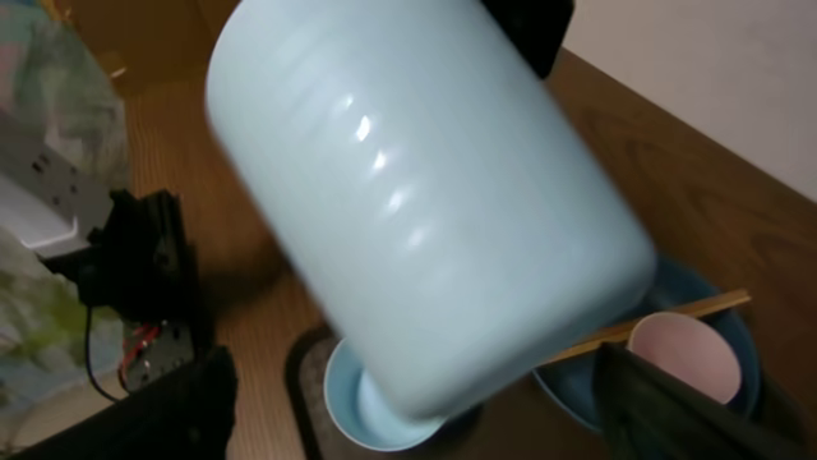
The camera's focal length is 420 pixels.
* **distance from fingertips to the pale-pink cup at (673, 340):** 0.336 metres
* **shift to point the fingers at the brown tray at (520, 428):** Right: 0.104 metres, down: 0.252 metres
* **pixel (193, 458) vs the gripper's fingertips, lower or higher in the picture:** Lower
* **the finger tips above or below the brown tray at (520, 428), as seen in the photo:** Above
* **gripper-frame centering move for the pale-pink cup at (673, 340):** Right: 0.221 metres, down: 0.155 metres
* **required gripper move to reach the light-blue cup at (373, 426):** Left: 0.030 metres, down: 0.257 metres, forward: 0.202 metres
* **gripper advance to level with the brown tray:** 0.195 metres
